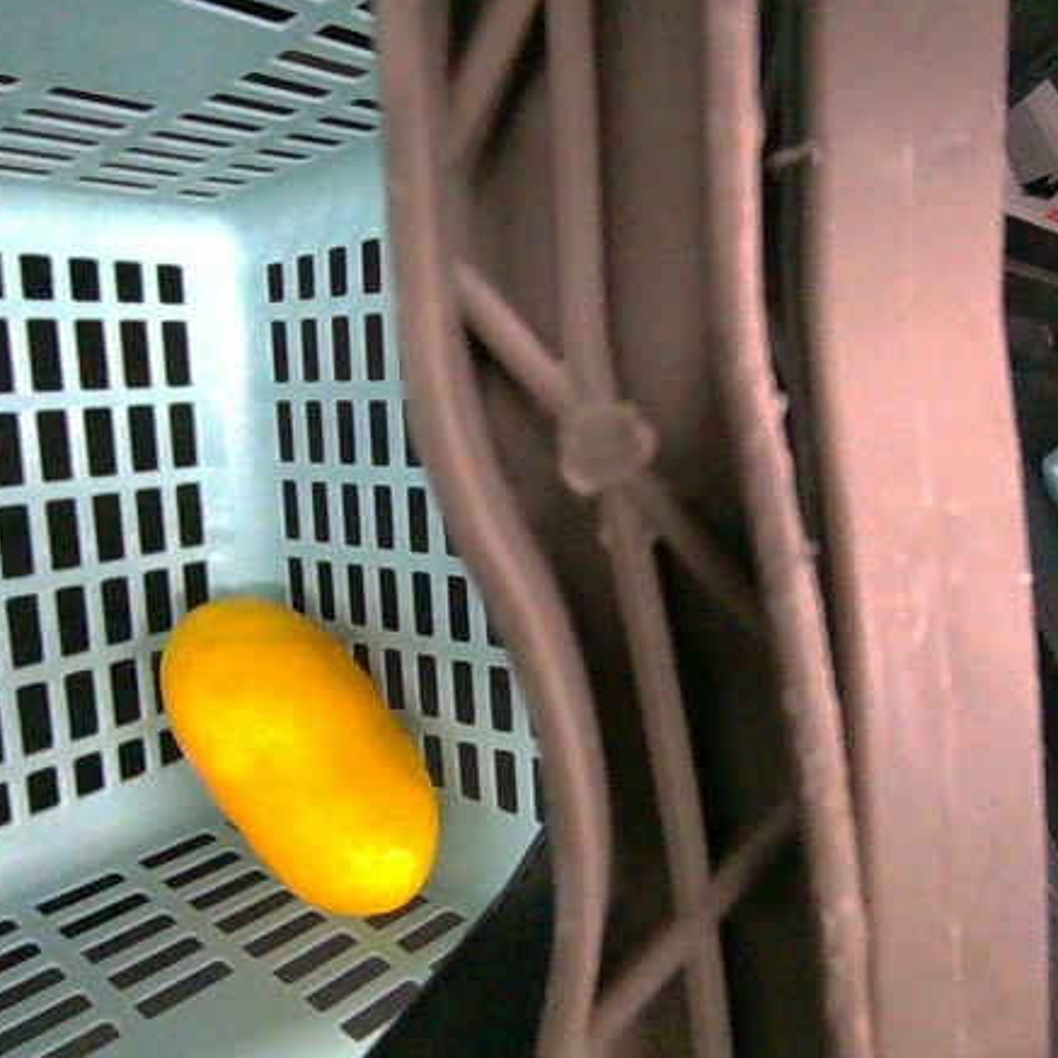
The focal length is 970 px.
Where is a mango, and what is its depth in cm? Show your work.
Location: (299, 756)
Edge pixels: (198, 606), (407, 902)
Apparent span = √((407 − 198)² + (902 − 606)²) = 362 px
Actual span ≈ 10.9 cm
Depth = focal length × actual span ÷ apparent span = 970 × 10.9 ÷ 362 = 29.2 cm
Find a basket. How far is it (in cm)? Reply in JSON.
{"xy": [13, 381], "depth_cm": 27.9}
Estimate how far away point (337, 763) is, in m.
0.274
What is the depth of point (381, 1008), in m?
0.240
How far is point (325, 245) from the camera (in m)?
0.293
